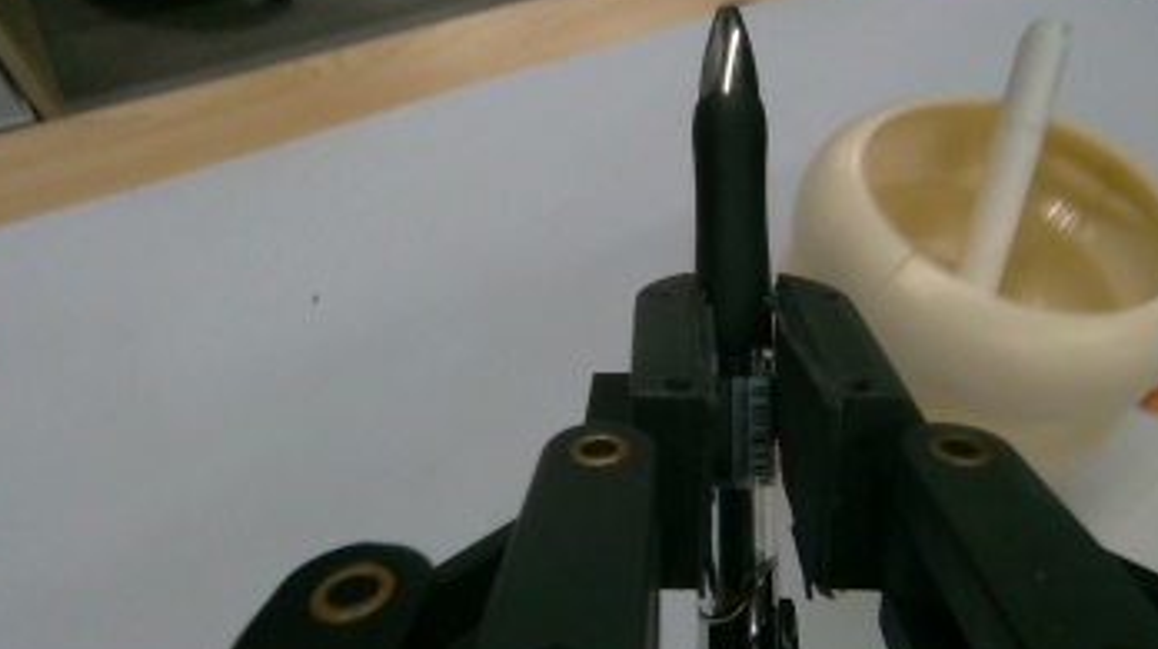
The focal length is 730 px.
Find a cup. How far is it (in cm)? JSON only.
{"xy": [1026, 361], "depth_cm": 15.1}
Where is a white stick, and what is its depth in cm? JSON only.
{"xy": [1026, 108], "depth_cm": 18.9}
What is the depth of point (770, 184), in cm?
32.6
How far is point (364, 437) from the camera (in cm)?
22.9
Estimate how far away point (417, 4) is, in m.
1.521
